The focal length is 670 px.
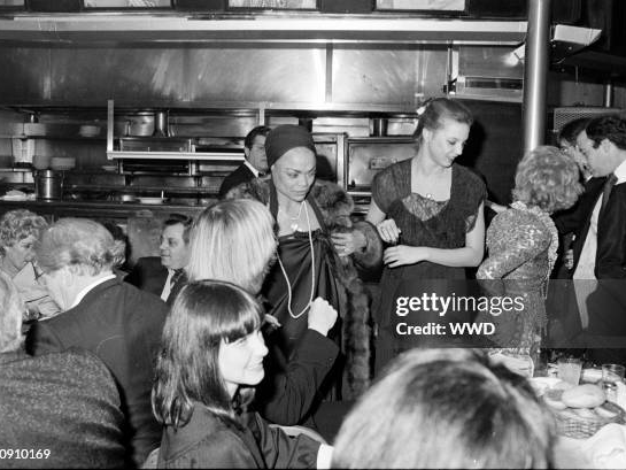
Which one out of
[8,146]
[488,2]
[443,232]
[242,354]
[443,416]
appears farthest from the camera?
[8,146]

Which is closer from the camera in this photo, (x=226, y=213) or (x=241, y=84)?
(x=226, y=213)

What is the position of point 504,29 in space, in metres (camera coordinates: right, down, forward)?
(1.58, -1.70, 5.48)

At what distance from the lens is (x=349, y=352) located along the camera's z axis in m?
3.04

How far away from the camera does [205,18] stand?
5763mm

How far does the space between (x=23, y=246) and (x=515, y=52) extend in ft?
12.8

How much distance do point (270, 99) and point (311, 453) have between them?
289 inches

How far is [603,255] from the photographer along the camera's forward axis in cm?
321

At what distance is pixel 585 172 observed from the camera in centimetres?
465

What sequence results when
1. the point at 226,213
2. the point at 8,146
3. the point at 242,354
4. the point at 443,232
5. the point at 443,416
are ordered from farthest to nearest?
the point at 8,146
the point at 443,232
the point at 226,213
the point at 242,354
the point at 443,416

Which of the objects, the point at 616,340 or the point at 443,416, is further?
the point at 616,340

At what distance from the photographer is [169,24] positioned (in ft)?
18.9

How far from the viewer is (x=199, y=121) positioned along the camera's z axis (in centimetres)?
871

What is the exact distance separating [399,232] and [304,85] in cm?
607

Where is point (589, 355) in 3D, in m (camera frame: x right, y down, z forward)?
(1.46, 0.64, 3.51)

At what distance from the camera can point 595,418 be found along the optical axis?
6.48 ft

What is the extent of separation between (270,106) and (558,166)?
18.2ft

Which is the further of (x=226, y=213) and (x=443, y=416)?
(x=226, y=213)

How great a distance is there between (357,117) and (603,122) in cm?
500

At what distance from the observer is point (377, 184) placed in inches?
129

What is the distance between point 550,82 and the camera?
901cm

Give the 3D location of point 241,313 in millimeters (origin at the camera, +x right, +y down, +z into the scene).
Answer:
(-180, 198, 1688)

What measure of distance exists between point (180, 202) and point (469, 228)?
5201 mm
